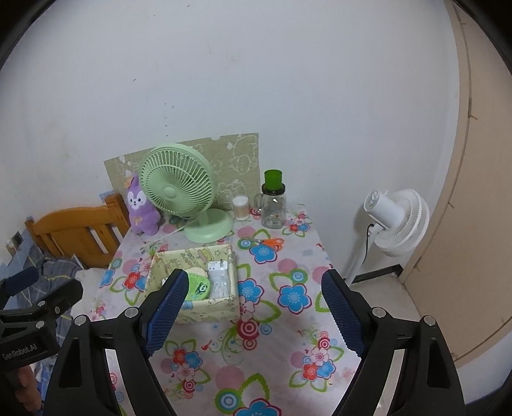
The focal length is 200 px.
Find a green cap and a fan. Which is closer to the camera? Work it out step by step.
Green cap: at (272, 176), depth ≈ 54.7 cm
Fan: at (176, 175), depth ≈ 42.3 cm
Compare the depths: 42.3 < 54.7
Closer: fan
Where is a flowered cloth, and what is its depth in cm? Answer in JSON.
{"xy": [285, 358], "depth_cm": 31.7}
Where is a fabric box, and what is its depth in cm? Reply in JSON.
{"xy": [208, 309], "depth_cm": 35.0}
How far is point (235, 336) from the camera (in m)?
0.365
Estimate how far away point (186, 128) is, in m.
0.564
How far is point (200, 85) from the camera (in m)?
0.485
